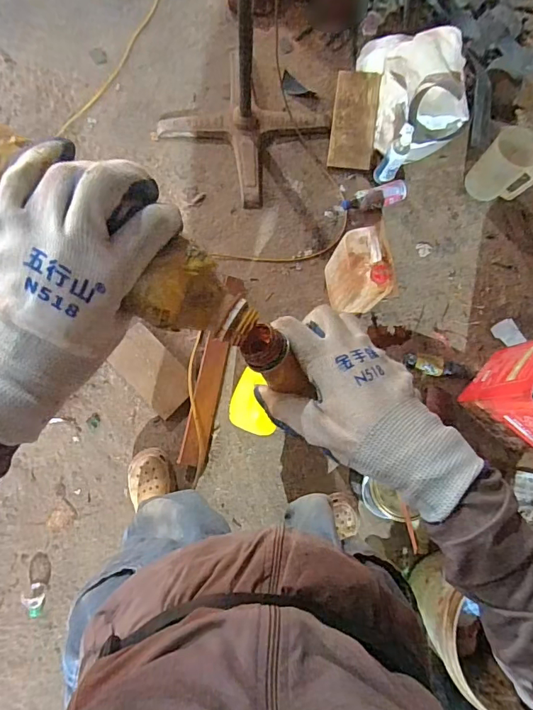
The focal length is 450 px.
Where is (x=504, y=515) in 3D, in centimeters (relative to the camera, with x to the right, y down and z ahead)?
(13.7, 9.3, 26.2)

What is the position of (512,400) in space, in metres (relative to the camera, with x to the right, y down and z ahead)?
(0.592, 0.110, 1.092)

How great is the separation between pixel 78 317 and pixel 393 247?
4.353 ft

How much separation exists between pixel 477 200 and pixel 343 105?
52.3 centimetres

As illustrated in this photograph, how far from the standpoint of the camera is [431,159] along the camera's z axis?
144.5 centimetres

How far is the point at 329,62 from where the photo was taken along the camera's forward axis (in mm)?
1497

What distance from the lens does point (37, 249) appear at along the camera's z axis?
230 millimetres

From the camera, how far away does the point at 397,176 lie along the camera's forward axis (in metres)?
1.443

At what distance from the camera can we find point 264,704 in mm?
262

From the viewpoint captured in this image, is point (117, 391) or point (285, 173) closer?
point (117, 391)

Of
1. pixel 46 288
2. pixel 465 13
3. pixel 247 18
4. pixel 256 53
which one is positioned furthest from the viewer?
pixel 465 13

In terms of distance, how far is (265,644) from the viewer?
0.293 meters

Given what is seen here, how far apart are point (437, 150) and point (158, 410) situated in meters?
1.185

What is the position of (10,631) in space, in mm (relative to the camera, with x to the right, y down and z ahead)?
(-649, 701, 1150)

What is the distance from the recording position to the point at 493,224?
1.431 meters

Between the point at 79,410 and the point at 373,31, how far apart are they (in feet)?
5.076

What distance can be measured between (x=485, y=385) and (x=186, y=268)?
119.5 centimetres

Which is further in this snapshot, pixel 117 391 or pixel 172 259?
pixel 117 391

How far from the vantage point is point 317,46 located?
1505 mm

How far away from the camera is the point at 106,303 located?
0.799 ft

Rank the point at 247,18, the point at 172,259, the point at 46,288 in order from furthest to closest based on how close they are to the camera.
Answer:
the point at 247,18 > the point at 172,259 > the point at 46,288

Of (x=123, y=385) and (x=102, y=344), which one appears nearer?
(x=102, y=344)

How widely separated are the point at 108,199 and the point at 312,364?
15.5 cm
